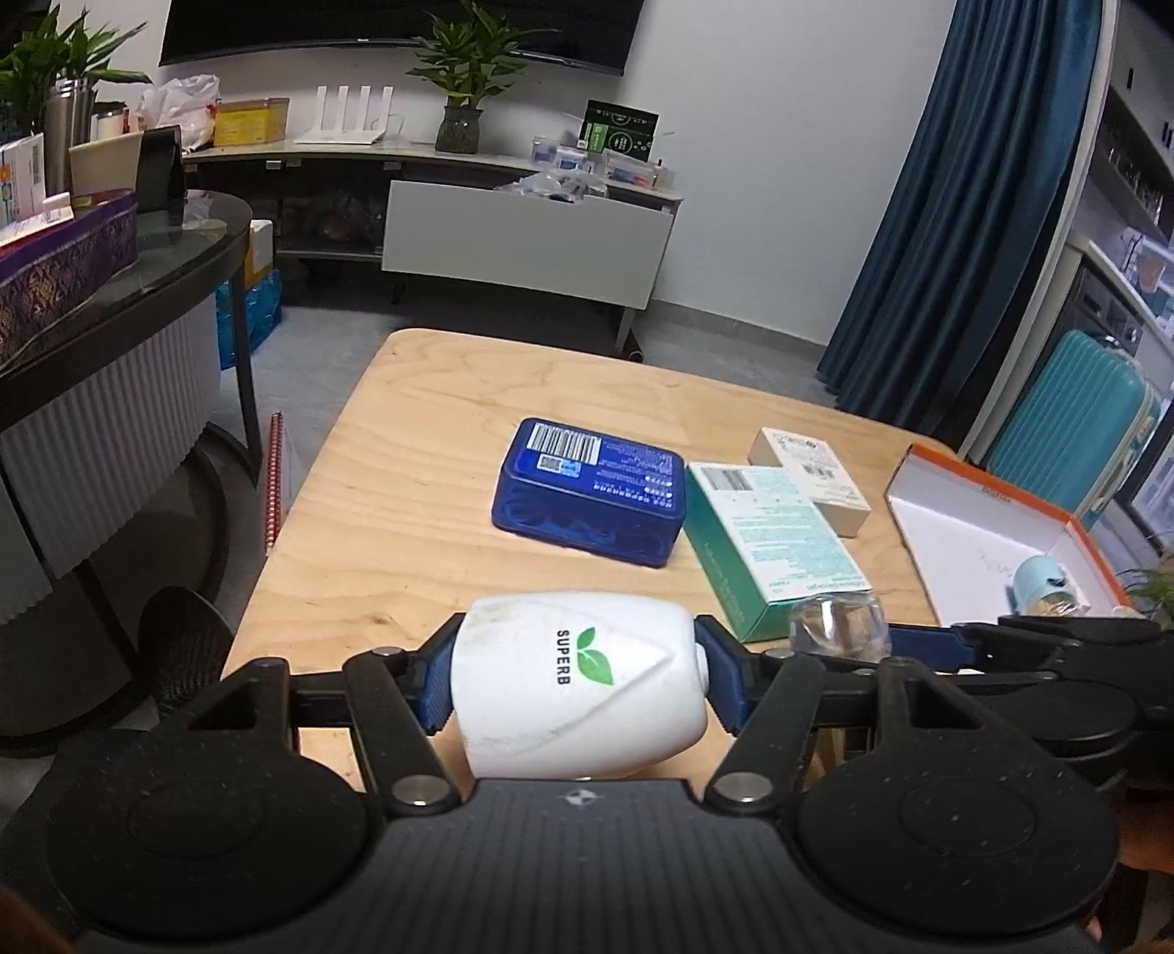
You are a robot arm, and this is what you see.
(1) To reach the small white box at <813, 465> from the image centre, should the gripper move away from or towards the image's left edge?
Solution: away from
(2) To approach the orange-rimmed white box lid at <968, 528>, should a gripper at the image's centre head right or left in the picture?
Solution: right
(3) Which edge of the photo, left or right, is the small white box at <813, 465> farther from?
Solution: left
